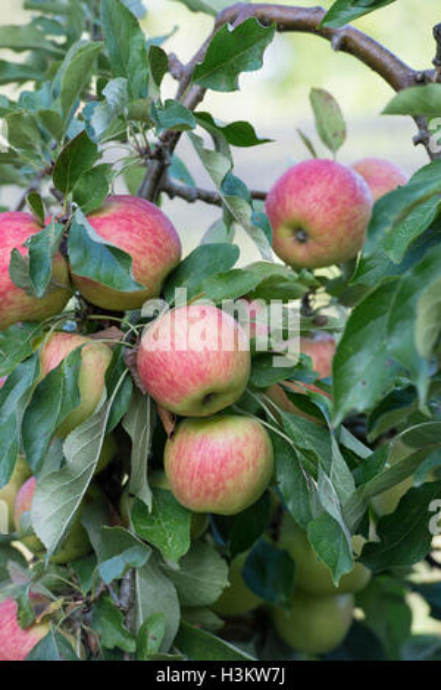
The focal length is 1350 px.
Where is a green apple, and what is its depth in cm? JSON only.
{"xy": [315, 567], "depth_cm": 104.8}
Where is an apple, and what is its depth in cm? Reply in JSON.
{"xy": [135, 242], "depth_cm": 82.2}
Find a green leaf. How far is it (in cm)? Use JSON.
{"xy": [50, 408], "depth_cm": 79.6}
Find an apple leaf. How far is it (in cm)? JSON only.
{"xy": [163, 524], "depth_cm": 83.1}
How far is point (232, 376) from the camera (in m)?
0.795
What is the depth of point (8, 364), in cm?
79.6
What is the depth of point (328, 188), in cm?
97.5
